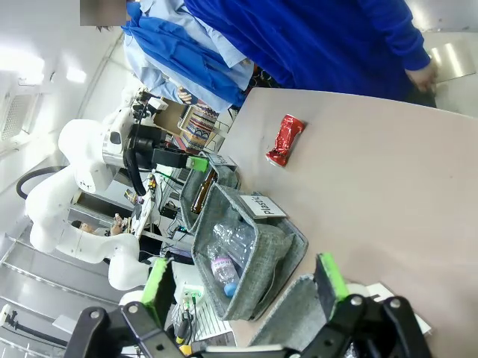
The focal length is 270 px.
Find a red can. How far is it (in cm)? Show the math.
Position in the image: (291, 126)
Edges: (273, 163), (296, 118)
Size in pixels = sqrt((296 - 273)^2 + (163 - 118)^2) = 51 px
Actual size: about 12.1 cm
Depth = focal length * actual size / size in pixels = 270 * 12.1 / 51 = 64.1 cm
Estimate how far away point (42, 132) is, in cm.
303.0
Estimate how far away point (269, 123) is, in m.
0.793
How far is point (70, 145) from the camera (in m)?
0.498
